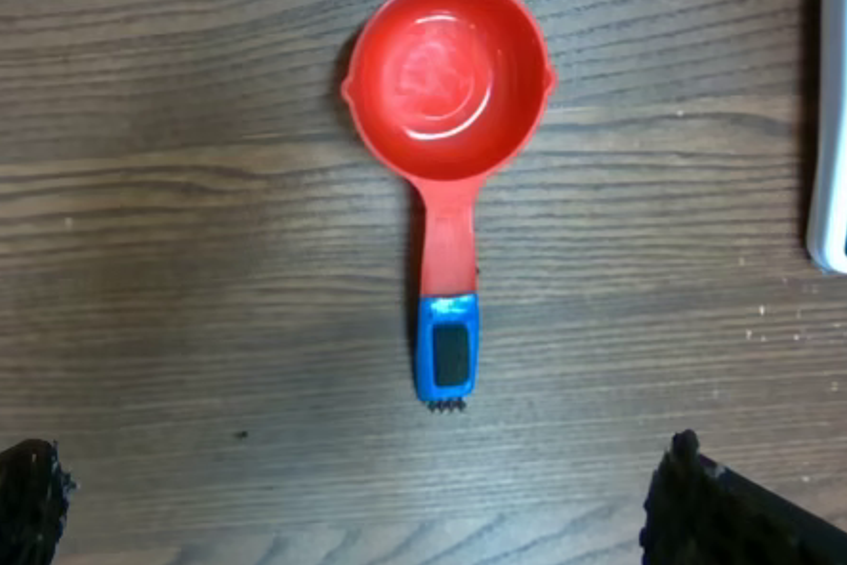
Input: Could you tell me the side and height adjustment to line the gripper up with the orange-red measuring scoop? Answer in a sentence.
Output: To face the orange-red measuring scoop head-on, the hand should translate 1.2 inches to the right and 1.3 inches up.
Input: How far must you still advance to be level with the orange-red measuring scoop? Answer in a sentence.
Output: The fingertips would come level with the orange-red measuring scoop after a forward move of 6.1 inches.
